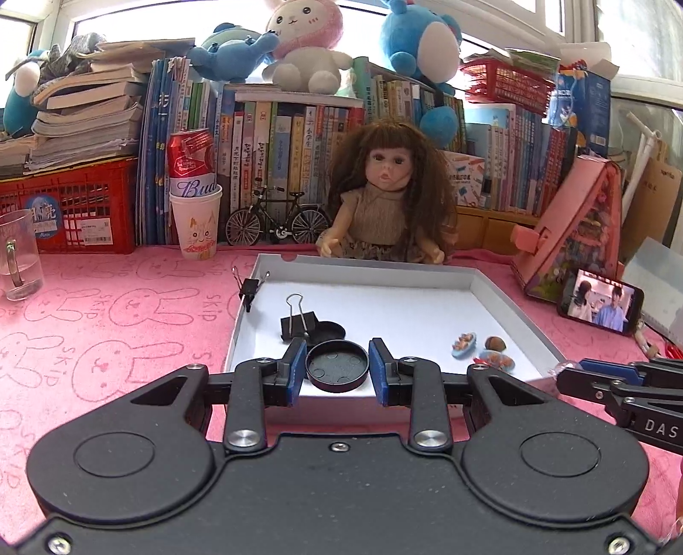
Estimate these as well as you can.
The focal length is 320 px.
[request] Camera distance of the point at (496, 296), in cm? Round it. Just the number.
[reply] 38
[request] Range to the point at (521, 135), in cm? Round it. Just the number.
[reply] 56
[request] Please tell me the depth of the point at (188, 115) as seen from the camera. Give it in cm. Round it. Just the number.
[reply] 41
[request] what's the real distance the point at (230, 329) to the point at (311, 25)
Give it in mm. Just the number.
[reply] 525
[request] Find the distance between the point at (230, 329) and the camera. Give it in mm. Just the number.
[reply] 296
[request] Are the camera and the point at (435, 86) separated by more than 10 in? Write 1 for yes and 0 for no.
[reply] 1
